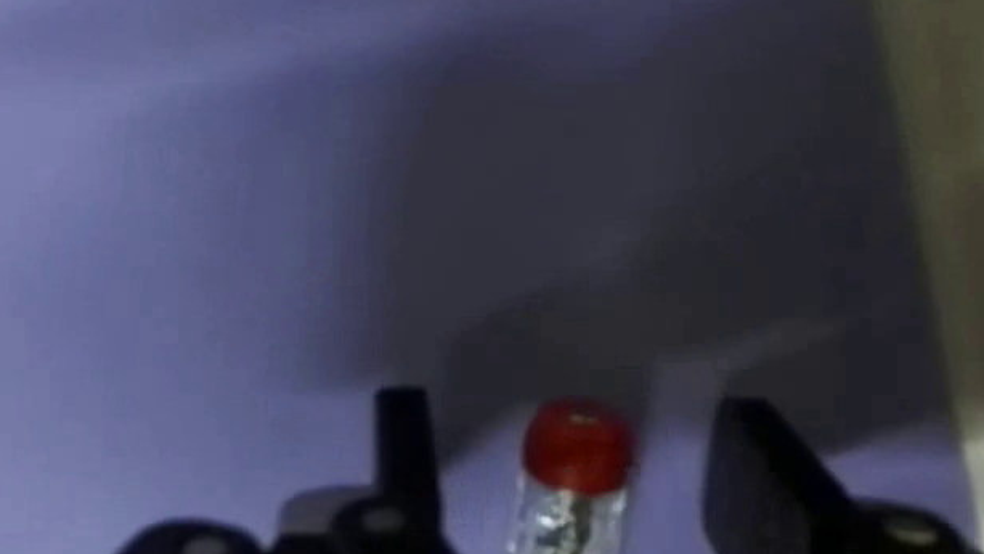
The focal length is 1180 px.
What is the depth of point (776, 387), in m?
0.176
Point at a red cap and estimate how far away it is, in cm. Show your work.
Pixel: (575, 440)
Opposite edges: (524, 448), (633, 448)
Span in the image = 633 − 524 = 109 px
True span ≈ 1.6 cm
Distance from the camera = focal length × true span / span in the image = 1180 × 1.6 / 109 = 17.3 cm
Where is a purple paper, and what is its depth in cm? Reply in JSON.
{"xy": [134, 100], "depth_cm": 16.7}
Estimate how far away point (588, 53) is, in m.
0.162
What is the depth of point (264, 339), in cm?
17.8
